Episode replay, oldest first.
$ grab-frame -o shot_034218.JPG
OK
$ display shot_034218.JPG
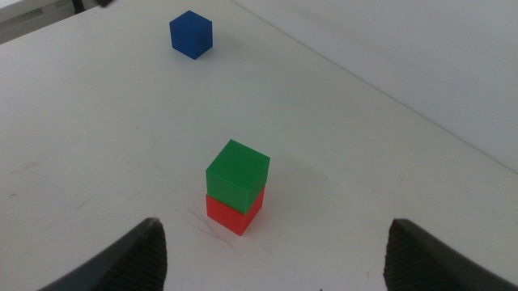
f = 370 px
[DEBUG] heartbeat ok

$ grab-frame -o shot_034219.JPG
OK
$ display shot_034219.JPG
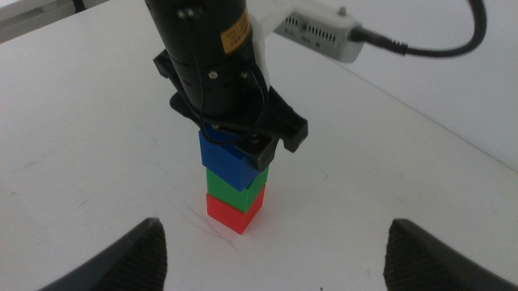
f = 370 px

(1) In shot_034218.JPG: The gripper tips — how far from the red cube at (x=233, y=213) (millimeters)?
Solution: 299
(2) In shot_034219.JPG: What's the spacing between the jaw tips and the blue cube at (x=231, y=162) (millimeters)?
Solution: 215
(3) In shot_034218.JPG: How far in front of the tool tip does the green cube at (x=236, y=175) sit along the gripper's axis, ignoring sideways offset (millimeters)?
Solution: 243
